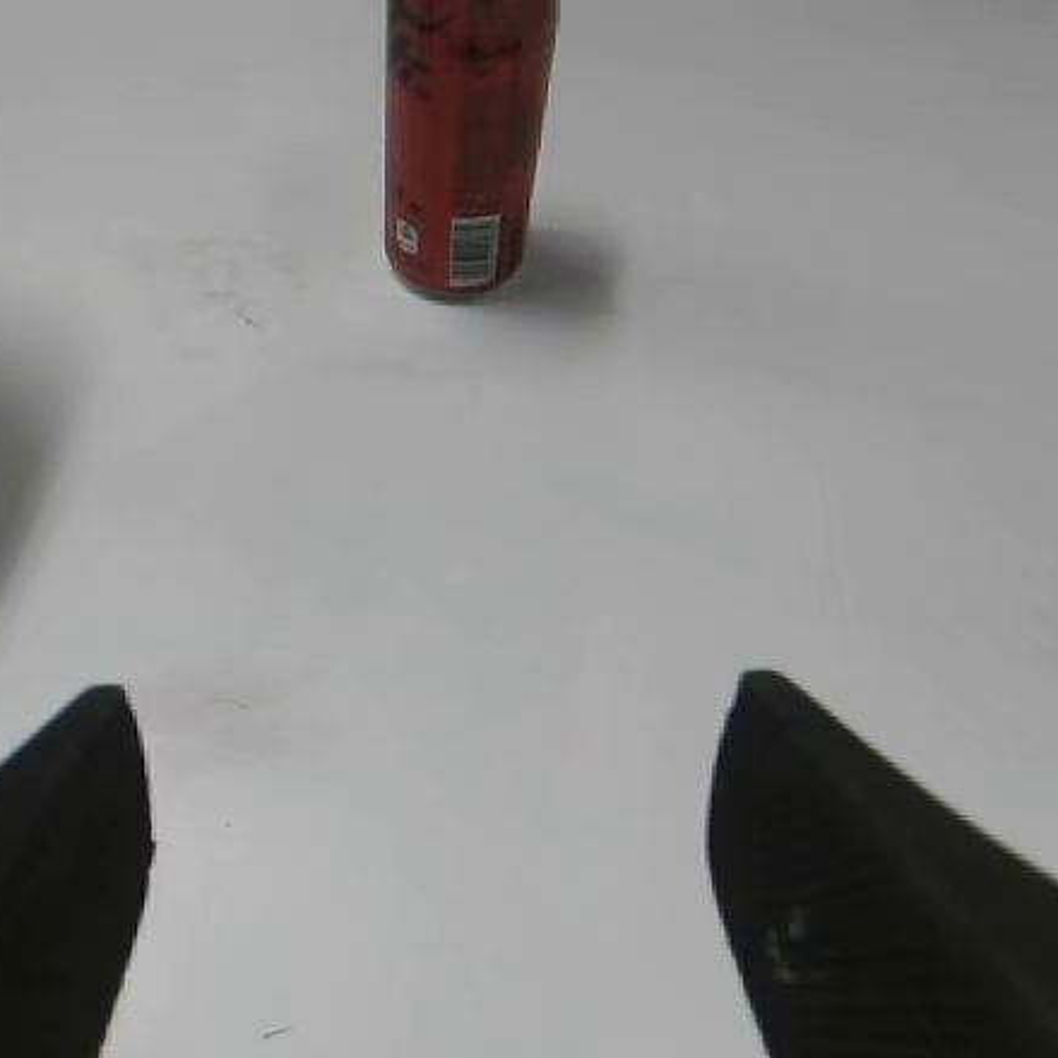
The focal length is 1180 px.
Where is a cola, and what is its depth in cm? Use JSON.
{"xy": [470, 143], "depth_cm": 39.0}
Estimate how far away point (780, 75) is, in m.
0.54
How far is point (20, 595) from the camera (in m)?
0.37
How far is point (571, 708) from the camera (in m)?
0.35
